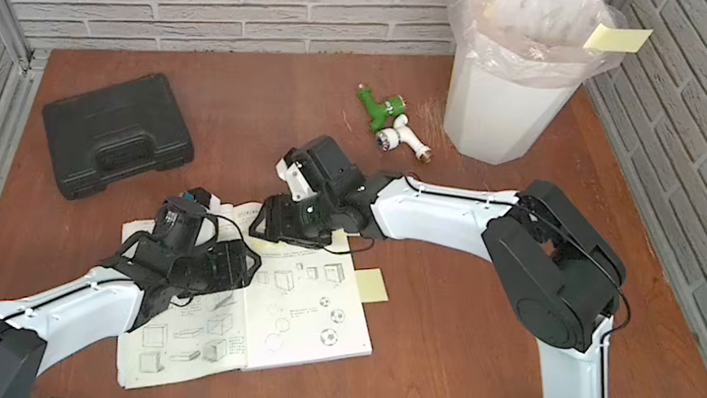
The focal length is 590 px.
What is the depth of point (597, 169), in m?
1.07
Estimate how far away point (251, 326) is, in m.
0.86
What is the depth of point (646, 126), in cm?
107.6
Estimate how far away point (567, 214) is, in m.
0.55
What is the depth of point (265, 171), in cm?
105.6
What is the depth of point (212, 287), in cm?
80.6
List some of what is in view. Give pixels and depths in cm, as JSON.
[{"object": "black plastic tool case", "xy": [96, 138], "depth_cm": 102.3}, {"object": "white plastic tap", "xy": [388, 139], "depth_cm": 105.2}, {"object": "green plastic tap", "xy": [381, 115], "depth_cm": 111.3}, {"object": "yellow sticky note", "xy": [371, 283], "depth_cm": 90.9}, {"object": "white trash bin", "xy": [512, 67], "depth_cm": 84.5}, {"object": "yellow note on bin", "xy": [606, 39], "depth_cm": 88.3}]
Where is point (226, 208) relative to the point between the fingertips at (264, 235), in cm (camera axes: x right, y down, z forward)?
-6.4, -3.6, 4.1
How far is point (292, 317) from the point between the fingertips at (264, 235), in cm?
13.3
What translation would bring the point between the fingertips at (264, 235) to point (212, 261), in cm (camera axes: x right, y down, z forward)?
-6.8, 0.9, -13.2
